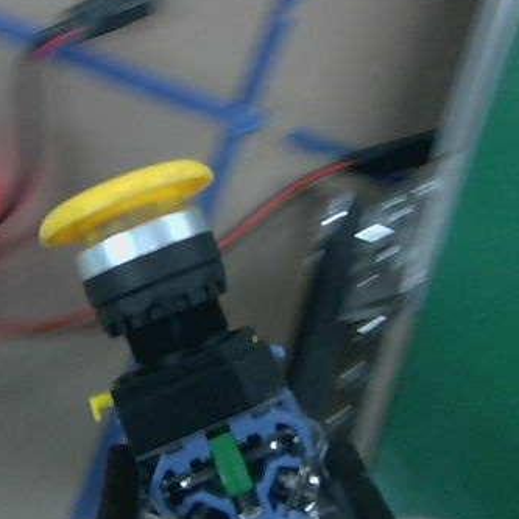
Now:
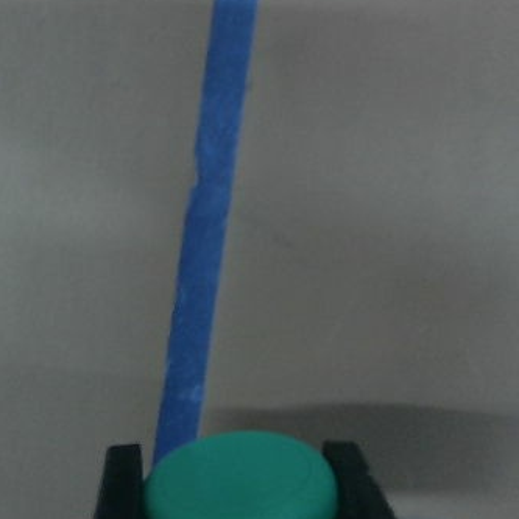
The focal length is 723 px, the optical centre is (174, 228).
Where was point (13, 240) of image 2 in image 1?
out of view
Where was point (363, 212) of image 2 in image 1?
out of view
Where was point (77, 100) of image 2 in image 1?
out of view
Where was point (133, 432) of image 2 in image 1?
out of view
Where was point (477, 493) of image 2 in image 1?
out of view
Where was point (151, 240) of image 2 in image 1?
out of view
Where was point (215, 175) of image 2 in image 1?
out of view
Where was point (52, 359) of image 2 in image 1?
out of view
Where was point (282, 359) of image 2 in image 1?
out of view
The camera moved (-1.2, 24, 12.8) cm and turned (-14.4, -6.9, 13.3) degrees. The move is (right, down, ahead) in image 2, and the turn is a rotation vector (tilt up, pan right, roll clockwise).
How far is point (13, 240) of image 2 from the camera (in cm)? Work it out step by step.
Match in image 1: out of view, so can't triangulate
Depth ~ 17.6 cm
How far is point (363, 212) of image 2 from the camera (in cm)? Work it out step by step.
Match in image 1: out of view, so can't triangulate
Depth ~ 17.1 cm
